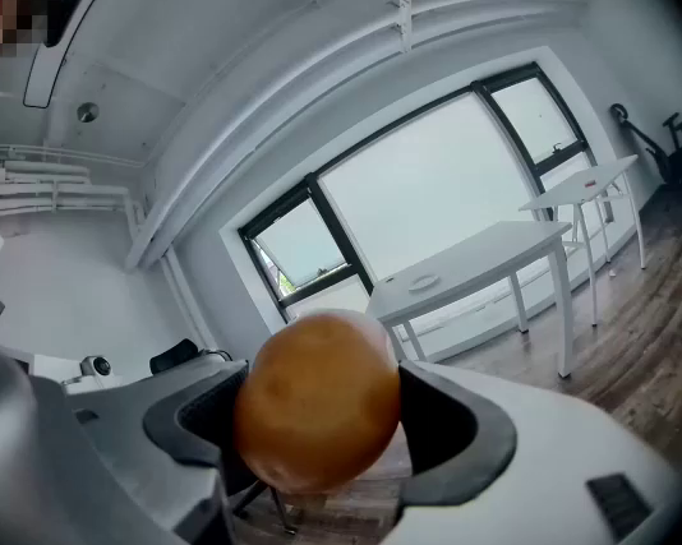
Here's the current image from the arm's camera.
Give me the depth of point (253, 153).
Depth: 1.15 meters.
Depth to point (479, 175), please.
Its depth is about 1.24 meters.
Along the viewing direction, how far away is point (243, 227)?
1.73 meters, roughly.
What's the depth to point (234, 312)?
Depth: 1.65 meters.
How much farther away does point (161, 295) sit than point (446, 115)?
Roughly 0.38 meters.
